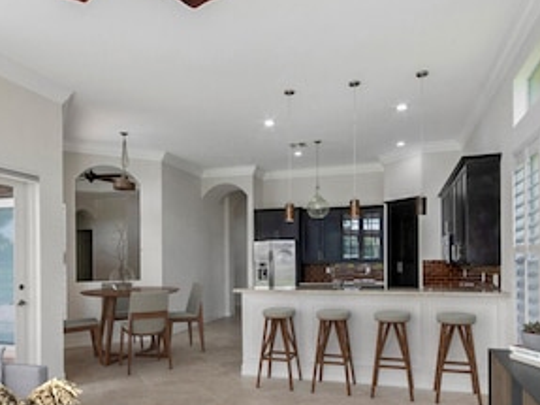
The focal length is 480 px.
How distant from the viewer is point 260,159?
27.2ft

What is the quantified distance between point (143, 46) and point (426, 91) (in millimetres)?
2842

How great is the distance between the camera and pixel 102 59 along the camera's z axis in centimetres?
419

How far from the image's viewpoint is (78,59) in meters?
4.18

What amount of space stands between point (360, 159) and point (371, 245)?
1516mm

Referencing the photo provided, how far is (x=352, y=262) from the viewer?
853 cm

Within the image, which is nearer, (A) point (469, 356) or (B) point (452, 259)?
(A) point (469, 356)

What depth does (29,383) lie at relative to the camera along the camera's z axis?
2.93 meters

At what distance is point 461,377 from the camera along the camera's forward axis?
4.60 meters

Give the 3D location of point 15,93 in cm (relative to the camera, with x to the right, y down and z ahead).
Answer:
(-223, -93, 429)

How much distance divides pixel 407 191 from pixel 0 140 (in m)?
5.78

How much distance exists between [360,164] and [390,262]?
6.24 feet

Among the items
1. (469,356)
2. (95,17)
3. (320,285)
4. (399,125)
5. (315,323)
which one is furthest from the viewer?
(320,285)

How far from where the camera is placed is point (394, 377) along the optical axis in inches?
192

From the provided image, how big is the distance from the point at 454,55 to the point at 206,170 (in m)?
5.62

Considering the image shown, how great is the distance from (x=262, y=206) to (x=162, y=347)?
11.6 feet

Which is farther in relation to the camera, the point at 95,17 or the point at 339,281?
the point at 339,281

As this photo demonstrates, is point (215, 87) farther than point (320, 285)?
No

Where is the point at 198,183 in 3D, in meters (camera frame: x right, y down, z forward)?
(-1.36, -0.31, 9.05)

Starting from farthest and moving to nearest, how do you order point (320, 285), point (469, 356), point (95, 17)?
point (320, 285)
point (469, 356)
point (95, 17)

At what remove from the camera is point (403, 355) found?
453cm

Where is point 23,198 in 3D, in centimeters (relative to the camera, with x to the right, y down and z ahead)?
(-231, -1, 446)

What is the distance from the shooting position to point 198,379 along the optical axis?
5056mm
